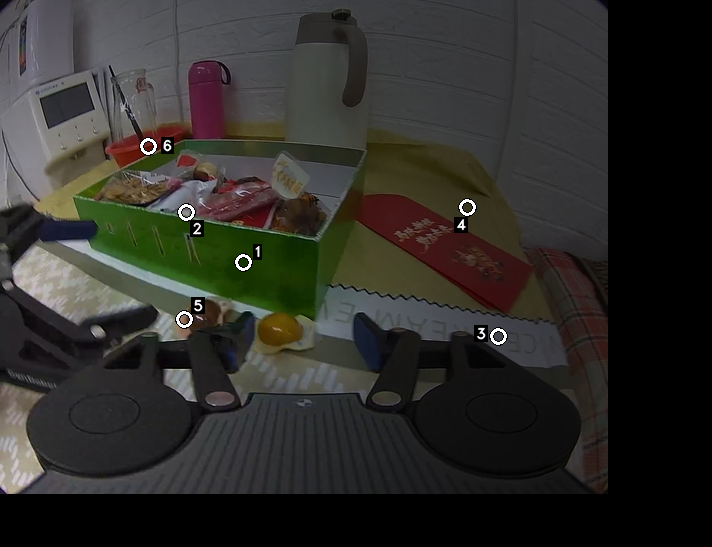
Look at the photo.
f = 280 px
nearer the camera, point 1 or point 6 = Point 1
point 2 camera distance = 10.2 inches
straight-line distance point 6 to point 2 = 11.2 inches
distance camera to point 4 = 14.1 inches
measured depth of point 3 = 6.9 inches
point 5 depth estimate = 7.4 inches
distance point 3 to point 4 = 9.3 inches
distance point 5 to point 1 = 2.5 inches
